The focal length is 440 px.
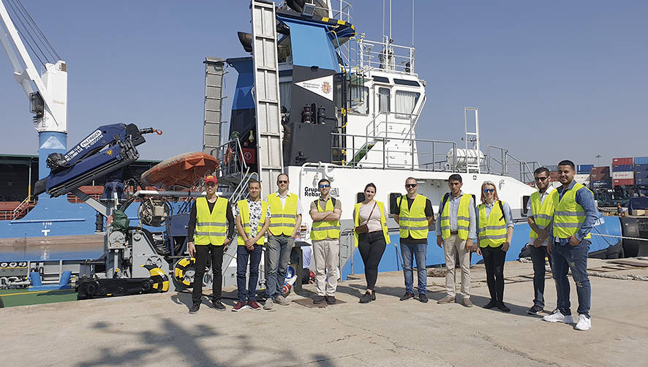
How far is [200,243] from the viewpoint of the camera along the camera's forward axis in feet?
18.7

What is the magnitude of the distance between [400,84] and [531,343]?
10.7m

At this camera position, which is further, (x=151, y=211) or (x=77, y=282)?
(x=151, y=211)

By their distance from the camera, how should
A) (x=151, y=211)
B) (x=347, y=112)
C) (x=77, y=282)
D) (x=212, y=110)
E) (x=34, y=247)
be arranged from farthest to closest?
(x=34, y=247)
(x=212, y=110)
(x=347, y=112)
(x=151, y=211)
(x=77, y=282)

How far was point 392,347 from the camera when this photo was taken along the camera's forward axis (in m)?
4.05

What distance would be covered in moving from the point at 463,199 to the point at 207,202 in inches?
137

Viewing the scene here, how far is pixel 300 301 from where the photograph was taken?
6.23 metres

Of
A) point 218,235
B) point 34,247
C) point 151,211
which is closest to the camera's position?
point 218,235

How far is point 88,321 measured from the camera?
507cm

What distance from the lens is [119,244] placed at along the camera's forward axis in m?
8.30

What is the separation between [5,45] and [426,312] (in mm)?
25898

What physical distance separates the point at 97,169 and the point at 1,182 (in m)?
32.3

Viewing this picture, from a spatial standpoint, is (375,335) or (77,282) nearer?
(375,335)

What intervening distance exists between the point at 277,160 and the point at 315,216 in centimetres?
346

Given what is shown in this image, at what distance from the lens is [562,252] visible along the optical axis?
4.94 metres

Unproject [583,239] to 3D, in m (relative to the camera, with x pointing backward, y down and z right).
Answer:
(-4.72, 0.60, 2.79)

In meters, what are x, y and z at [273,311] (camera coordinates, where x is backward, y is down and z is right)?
(-5.65, 1.64, -0.65)

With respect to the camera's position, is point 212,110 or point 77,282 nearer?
point 77,282

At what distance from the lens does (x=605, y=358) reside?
374 cm

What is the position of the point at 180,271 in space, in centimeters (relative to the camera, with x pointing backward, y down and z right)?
(-739, 149, -242)

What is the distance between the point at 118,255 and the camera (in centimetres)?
838

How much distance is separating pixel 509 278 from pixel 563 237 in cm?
411

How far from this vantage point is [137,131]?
888 cm
